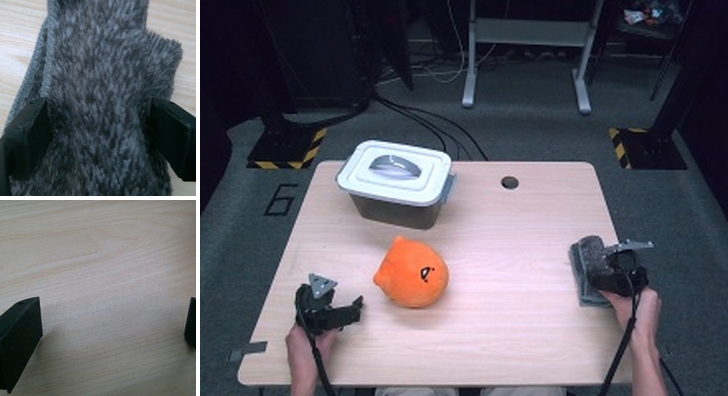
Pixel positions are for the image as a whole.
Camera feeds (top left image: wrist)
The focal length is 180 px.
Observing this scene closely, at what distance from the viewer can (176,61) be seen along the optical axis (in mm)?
115

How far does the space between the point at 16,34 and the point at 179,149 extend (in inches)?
5.53

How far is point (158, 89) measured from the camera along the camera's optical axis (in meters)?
0.105

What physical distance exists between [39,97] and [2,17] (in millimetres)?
98

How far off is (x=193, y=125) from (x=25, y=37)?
0.133 m

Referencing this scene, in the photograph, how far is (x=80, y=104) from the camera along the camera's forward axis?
3.00 inches

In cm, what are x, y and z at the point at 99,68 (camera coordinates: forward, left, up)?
(7.7, -0.1, 1.3)

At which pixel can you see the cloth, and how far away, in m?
(102, 82), 0.076 m

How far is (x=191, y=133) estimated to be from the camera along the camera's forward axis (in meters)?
0.068

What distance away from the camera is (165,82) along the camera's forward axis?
10.8 centimetres

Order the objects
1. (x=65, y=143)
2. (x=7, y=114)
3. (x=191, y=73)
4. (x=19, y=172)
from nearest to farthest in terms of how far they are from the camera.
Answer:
(x=19, y=172)
(x=65, y=143)
(x=7, y=114)
(x=191, y=73)

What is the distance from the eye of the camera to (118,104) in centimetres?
7.4

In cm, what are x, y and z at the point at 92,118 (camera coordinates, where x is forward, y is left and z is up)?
(7.4, 0.2, -0.9)

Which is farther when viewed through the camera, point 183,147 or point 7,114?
point 7,114

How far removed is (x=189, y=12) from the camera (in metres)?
0.167

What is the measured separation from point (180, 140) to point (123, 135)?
0.89 inches

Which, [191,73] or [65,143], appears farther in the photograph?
[191,73]

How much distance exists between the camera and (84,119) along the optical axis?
7.4cm
